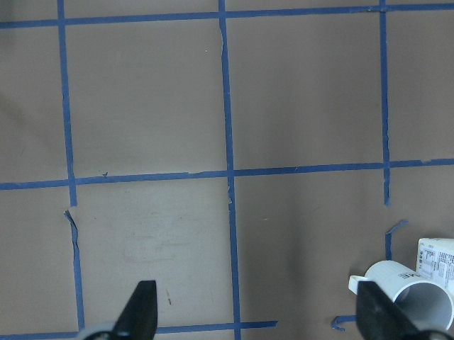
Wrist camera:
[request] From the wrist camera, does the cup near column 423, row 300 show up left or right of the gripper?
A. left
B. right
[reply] B
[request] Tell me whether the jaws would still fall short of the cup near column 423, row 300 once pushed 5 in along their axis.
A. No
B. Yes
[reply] B
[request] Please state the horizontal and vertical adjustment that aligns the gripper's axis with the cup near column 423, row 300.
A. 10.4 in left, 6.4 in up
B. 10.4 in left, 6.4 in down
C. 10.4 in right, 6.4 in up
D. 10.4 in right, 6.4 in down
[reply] D
